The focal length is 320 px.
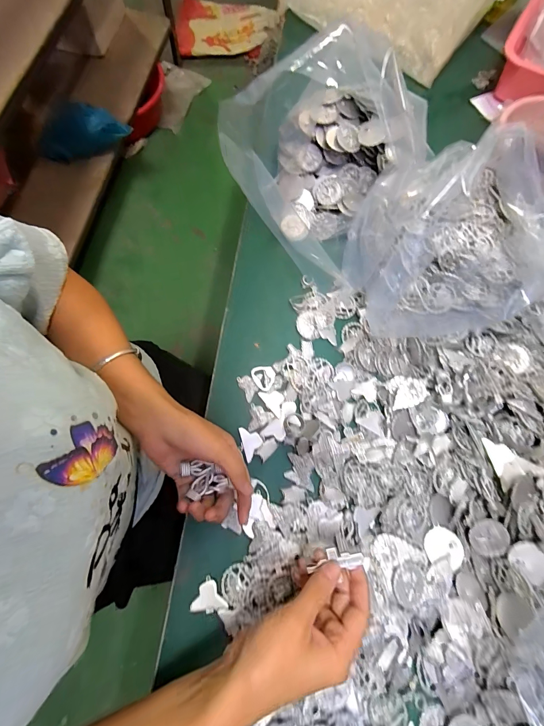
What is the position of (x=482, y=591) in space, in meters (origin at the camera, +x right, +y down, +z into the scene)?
(0.212, 0.224, 0.380)

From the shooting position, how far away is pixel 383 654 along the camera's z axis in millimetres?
354

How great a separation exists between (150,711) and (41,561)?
0.606 ft

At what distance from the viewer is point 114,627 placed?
840 mm

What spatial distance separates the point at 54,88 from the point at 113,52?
0.850 ft

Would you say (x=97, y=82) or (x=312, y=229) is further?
(x=97, y=82)

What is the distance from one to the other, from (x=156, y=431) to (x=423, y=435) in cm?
29.6

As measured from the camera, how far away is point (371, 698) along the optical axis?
357 mm

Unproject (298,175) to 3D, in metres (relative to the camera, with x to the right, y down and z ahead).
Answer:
(0.036, -0.270, 0.421)

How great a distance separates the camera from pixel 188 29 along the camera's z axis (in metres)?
1.294

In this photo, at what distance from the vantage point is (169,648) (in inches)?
13.52

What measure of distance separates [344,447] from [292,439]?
0.060m

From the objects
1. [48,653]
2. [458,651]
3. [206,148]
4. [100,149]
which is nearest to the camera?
[48,653]

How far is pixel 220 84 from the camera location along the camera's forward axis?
1.271 metres

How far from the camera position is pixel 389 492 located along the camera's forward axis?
0.386 m

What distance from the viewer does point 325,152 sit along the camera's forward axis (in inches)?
16.26

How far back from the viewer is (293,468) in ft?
1.269

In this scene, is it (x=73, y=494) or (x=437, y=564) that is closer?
(x=73, y=494)

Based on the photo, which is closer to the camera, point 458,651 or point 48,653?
point 48,653

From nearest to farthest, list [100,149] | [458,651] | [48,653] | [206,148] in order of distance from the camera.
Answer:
[48,653] < [458,651] < [100,149] < [206,148]

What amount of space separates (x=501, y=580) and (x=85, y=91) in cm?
160.9

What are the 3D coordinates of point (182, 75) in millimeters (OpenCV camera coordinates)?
(-406, -1315, 1261)

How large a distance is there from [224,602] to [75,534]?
0.208 metres
